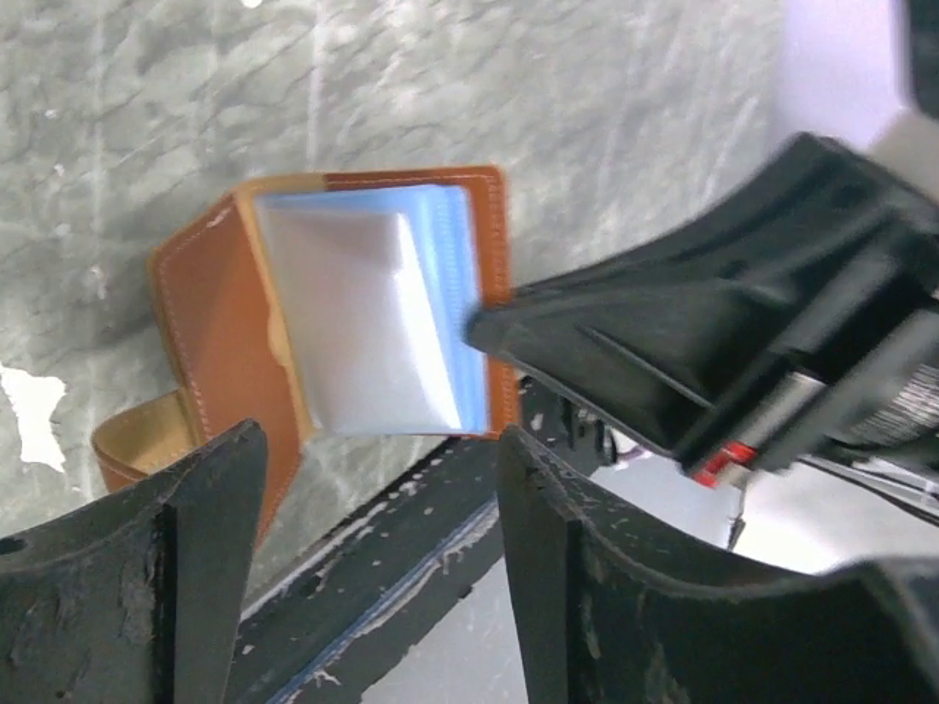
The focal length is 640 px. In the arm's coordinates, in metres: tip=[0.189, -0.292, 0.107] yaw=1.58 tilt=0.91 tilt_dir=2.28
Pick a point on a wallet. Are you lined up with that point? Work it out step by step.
Wallet: at (217, 307)
Spot straight below the gripper: (232, 355)
Offset right in the image: about -0.001 m
Offset up in the image: about 0.015 m
Image right, in the arm's axes = (cos(yaw), sin(yaw)) = (cos(1.58), sin(1.58)) = (-0.009, 1.000)
Image up, in the arm's axes = (-sin(yaw), cos(yaw)) = (-1.000, -0.009)
Move = offset right * image right + offset up * image up = -0.001 * (-0.009, 1.000) + 0.015 * (-1.000, -0.009) = (-0.015, -0.001) m
New position = tip + move = (0.189, -0.292) + (-0.015, -0.001) = (0.174, -0.293) m
Distance to move = sqrt((-0.015)^2 + (-0.001)^2) = 0.015 m
Lined up (within 0.02 m)? 0.015 < 0.02, so yes
